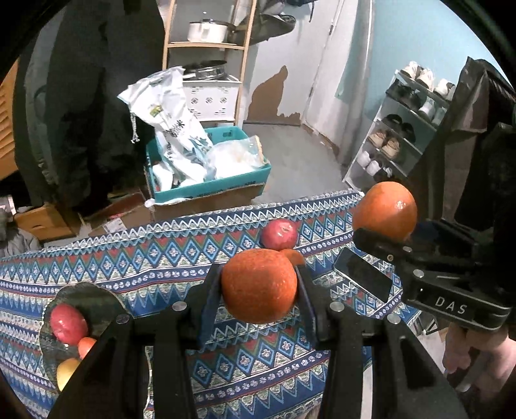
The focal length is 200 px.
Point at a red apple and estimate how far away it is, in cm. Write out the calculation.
Pixel: (280, 233)
Opposite edges: (261, 234), (297, 234)
Apparent size = 297 - 261 = 36 px
Real size ~ 6.8 cm
Depth = focal length * real size / apparent size = 200 * 6.8 / 36 = 37.8 cm
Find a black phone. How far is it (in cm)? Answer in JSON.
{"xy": [350, 264], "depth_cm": 39.8}
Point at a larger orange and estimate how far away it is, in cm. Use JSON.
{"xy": [387, 210], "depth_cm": 12.4}
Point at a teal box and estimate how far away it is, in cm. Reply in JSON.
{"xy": [219, 134], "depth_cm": 68.4}
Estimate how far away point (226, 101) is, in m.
0.64
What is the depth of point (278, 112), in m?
1.62
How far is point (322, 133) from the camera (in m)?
1.69
